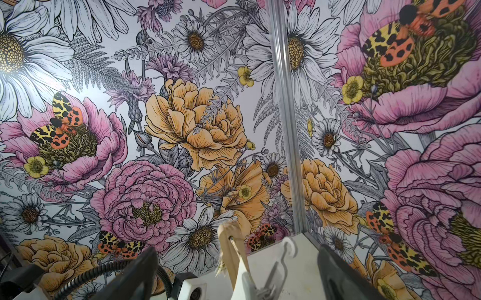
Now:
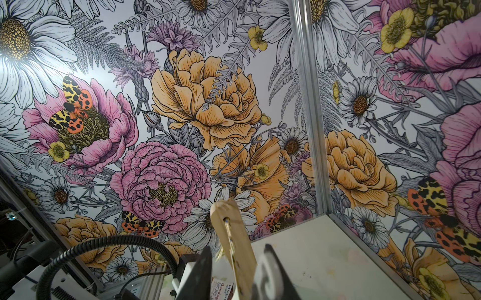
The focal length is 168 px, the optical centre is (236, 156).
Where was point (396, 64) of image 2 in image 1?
[353, 113]
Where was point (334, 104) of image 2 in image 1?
[308, 136]
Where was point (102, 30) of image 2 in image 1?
[102, 55]
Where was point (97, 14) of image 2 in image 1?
[99, 41]
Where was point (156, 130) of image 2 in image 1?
[146, 150]
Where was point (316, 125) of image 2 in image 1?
[293, 152]
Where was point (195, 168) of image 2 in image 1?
[182, 187]
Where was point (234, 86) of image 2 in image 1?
[223, 114]
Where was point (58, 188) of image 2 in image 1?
[29, 206]
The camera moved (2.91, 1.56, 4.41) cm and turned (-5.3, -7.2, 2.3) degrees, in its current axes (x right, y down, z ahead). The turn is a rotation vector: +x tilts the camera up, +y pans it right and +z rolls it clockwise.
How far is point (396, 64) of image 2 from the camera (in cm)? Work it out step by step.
In image 1: (353, 113)
Lens distortion: small, but non-square pixels can throw off triangulation
Depth by eye ≈ 31.4 cm
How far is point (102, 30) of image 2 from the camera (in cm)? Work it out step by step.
In image 1: (102, 55)
Lens distortion: small, but non-square pixels can throw off triangulation
Depth by eye ≈ 44.3 cm
